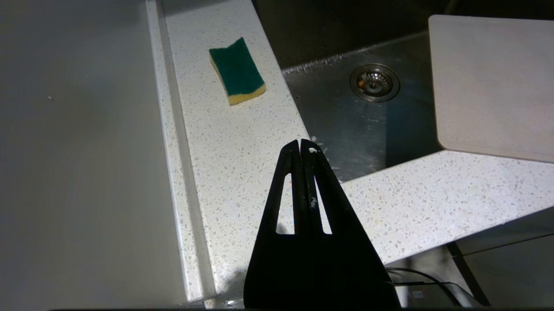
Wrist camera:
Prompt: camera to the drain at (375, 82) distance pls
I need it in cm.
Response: ~67 cm

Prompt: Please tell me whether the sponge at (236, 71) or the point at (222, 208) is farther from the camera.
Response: the sponge at (236, 71)

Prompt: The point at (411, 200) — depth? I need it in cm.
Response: ~32 cm

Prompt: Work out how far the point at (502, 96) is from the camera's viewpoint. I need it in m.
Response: ~0.38 m

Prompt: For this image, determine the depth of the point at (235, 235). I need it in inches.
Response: ~13 in

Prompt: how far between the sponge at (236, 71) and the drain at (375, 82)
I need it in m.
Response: ~0.41 m

